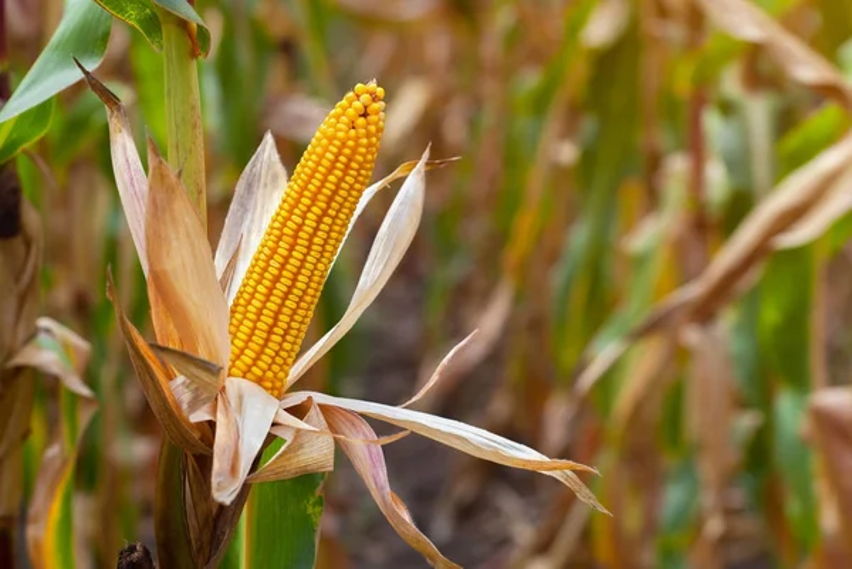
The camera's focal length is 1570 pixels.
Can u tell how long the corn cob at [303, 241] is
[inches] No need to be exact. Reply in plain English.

Estimated 7 inches.

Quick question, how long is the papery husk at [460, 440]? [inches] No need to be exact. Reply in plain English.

Looks like 7 inches.

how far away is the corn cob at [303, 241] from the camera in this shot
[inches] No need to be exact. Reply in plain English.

I'd say 34 inches.

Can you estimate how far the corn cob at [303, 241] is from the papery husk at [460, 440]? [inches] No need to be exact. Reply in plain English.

Roughly 6 inches in a straight line.

